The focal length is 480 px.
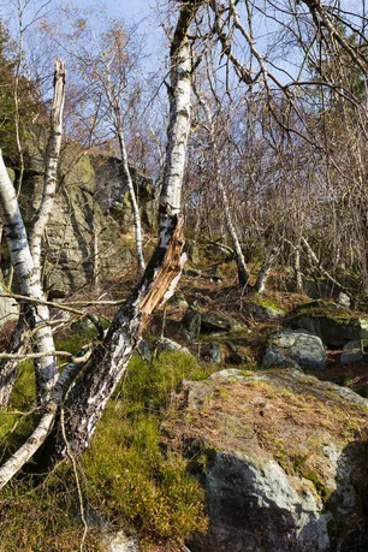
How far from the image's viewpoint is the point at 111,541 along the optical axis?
4.36 meters

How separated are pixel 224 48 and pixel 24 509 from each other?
4197mm

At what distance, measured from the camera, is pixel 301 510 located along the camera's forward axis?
4954 millimetres

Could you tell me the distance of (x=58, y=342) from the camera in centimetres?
832

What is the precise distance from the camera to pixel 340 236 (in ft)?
9.64

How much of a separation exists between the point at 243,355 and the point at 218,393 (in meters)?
2.42

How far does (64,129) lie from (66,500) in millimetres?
10959

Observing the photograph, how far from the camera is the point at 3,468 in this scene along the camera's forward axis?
4.11 metres

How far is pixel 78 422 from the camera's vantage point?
4518 mm

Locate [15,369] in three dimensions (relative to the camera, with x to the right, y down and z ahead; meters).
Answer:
(-2.19, 1.21, 6.09)

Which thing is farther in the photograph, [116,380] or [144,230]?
[144,230]

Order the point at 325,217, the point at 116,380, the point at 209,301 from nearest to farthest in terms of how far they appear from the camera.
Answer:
the point at 325,217 < the point at 116,380 < the point at 209,301

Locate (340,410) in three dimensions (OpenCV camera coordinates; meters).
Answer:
(2.02, 1.74, 6.29)

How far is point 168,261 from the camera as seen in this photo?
452 centimetres

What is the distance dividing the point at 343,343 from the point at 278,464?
514cm

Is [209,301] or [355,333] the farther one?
[209,301]

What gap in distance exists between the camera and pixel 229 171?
319 centimetres

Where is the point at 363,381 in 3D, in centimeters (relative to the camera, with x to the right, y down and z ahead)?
(291, 172, 792)

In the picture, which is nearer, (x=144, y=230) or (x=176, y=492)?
(x=176, y=492)

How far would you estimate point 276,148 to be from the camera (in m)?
3.17

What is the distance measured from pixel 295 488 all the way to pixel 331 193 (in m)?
3.43

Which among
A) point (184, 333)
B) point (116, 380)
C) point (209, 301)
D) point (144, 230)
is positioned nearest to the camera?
point (116, 380)

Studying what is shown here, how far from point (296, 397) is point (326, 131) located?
13.8 feet
